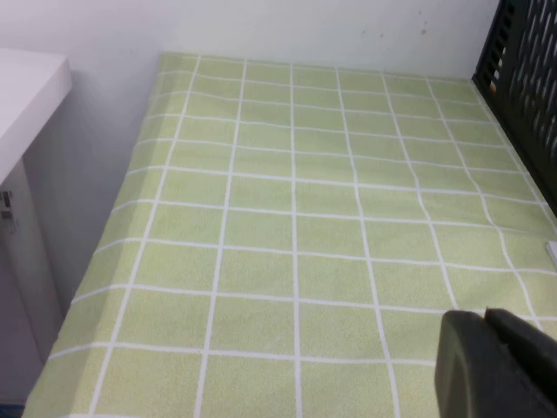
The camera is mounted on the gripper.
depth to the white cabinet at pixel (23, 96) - 0.476 meters.
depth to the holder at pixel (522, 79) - 0.500 meters.
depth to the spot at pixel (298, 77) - 0.562 meters.
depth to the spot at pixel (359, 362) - 0.287 meters.
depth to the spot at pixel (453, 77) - 0.604 meters.
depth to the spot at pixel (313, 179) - 0.418 meters.
